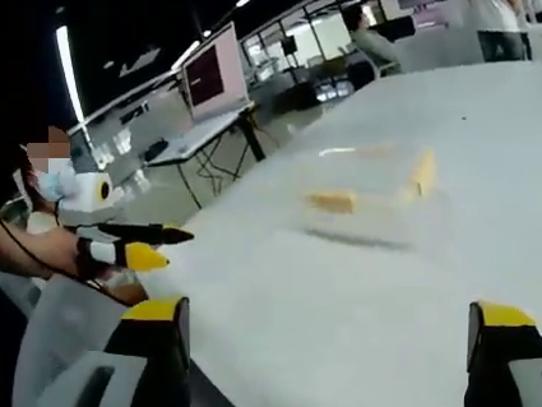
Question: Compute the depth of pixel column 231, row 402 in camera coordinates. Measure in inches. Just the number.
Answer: 8.2

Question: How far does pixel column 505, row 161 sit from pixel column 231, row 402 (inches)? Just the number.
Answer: 17.8

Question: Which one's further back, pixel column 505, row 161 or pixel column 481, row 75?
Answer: pixel column 481, row 75

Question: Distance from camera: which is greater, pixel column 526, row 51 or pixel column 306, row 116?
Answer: pixel column 306, row 116

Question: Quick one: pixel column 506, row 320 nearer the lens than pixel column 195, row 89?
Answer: yes

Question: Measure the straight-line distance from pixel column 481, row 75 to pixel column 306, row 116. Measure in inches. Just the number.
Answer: 153.1

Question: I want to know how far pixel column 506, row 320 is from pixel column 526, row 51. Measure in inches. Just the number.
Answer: 118.1

